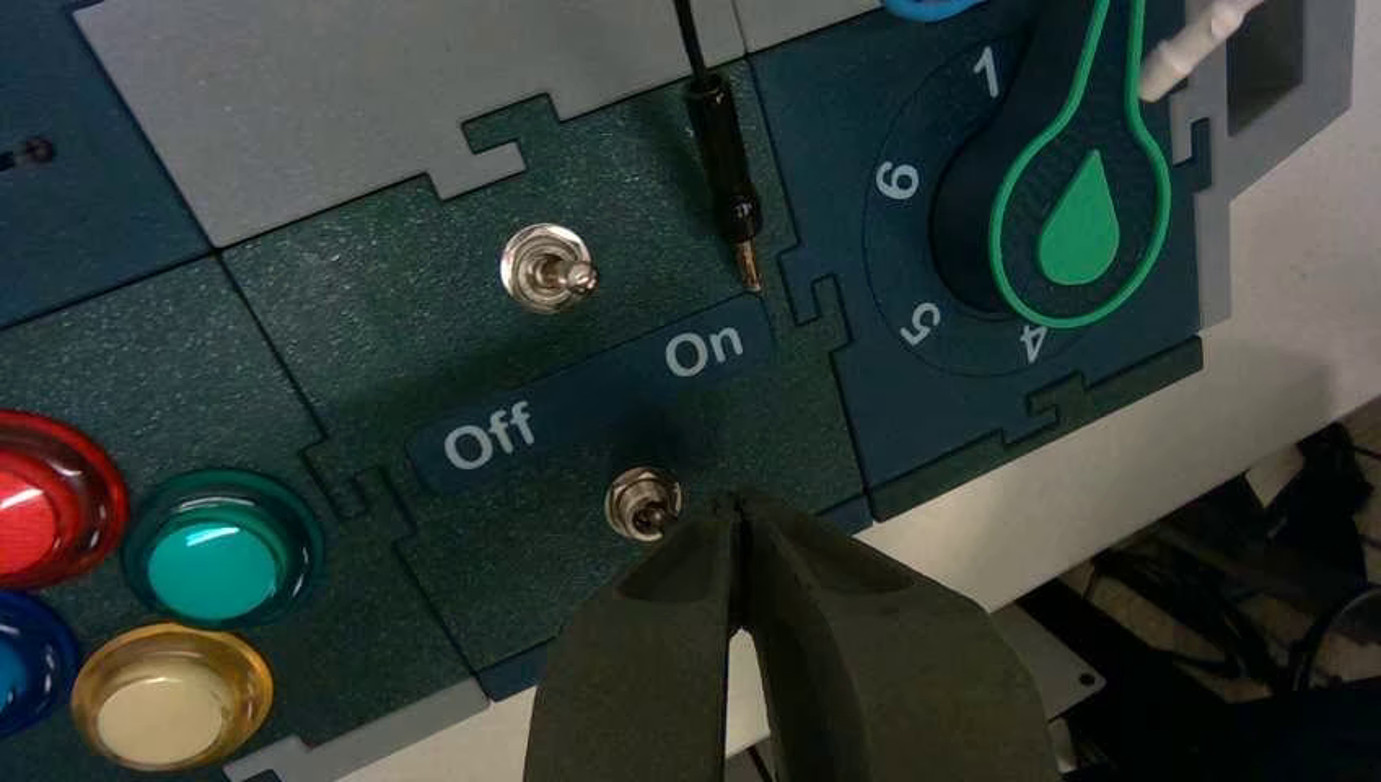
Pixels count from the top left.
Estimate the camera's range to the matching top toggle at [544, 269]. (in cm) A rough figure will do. 13 centimetres
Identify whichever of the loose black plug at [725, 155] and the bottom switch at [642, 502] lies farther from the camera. the bottom switch
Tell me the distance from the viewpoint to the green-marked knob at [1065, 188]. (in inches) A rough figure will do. 5 inches
